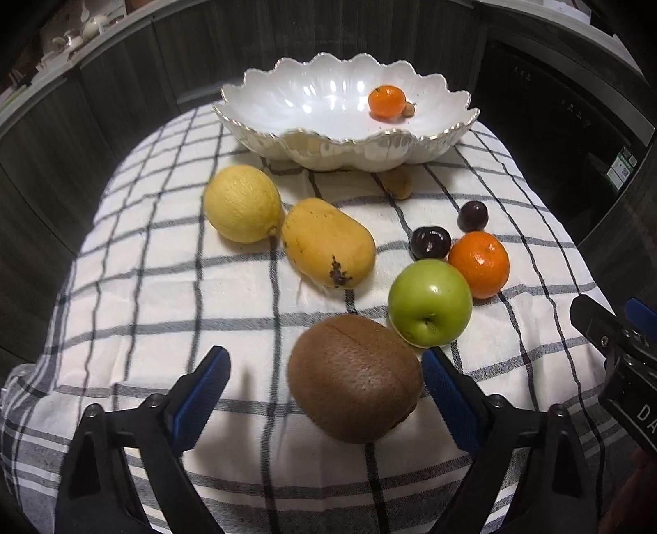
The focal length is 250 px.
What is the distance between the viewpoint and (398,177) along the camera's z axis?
193 millimetres

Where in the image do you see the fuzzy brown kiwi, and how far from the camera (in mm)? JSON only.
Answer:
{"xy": [355, 378], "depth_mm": 93}

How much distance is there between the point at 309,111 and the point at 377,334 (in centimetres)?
30.7

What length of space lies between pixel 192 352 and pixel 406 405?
0.429ft

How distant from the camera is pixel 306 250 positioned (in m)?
0.144

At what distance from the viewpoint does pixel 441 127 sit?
229 mm

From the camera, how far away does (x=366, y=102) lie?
29.2cm

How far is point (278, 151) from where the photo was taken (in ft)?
0.609

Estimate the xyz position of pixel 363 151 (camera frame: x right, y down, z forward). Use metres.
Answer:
(0.027, -0.091, 0.162)

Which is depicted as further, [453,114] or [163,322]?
[453,114]

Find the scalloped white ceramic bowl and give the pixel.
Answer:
(263, 127)

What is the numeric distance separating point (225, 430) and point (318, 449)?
0.054 meters

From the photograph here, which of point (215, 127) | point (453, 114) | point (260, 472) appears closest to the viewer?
point (260, 472)

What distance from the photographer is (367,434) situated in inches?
3.52

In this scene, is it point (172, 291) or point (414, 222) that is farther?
point (414, 222)

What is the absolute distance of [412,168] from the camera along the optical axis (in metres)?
0.230

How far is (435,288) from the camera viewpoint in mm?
115

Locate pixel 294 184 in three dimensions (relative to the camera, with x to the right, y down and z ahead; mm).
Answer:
(-28, -85, 215)

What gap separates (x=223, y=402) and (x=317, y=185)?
7.39 inches
